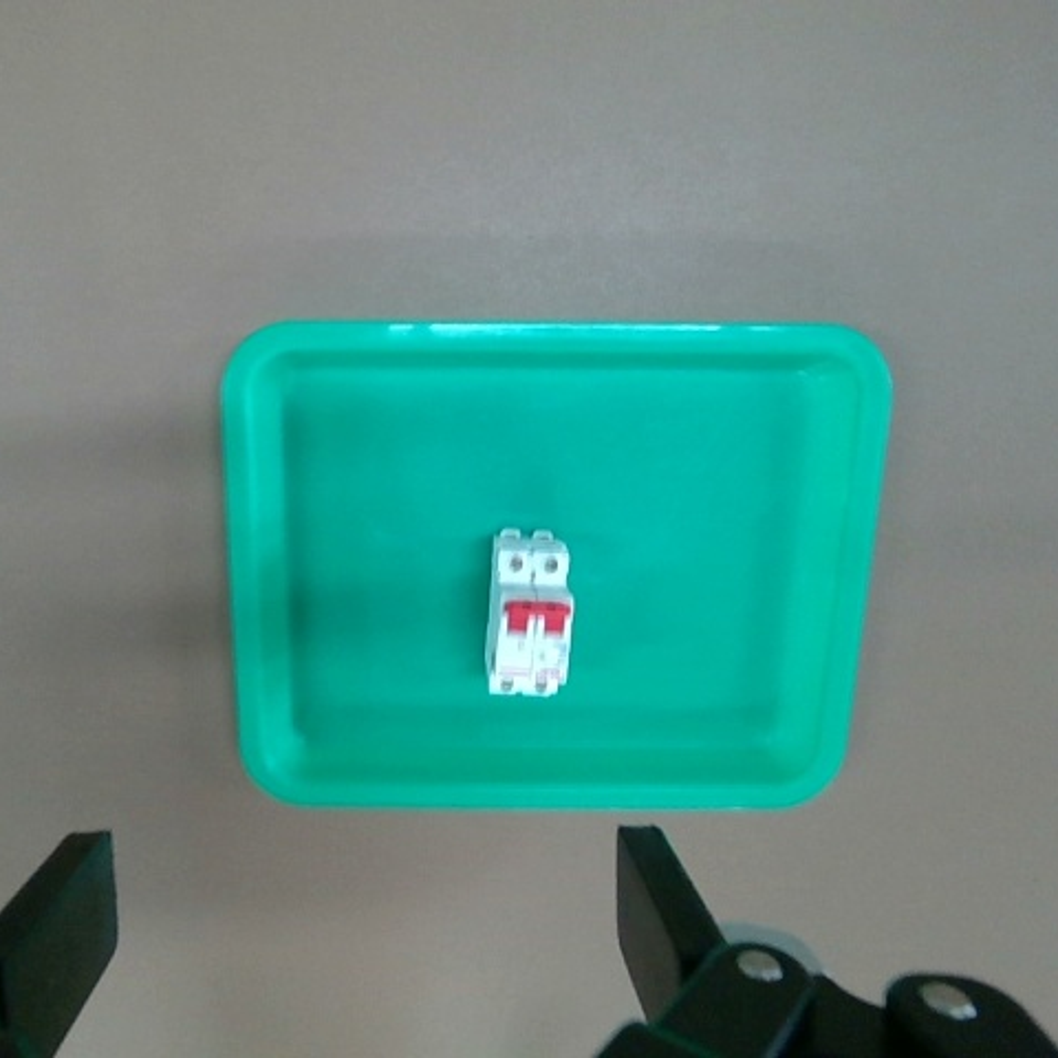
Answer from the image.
### With only a small cloth at hand, which would be harder to cover completely, the breaker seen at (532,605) or the green tray seen at (704,461)?
[A] the breaker
[B] the green tray
B

### Would the breaker slide through a gap that the green tray seen at (704,461) only barely fits through?
[A] yes
[B] no
A

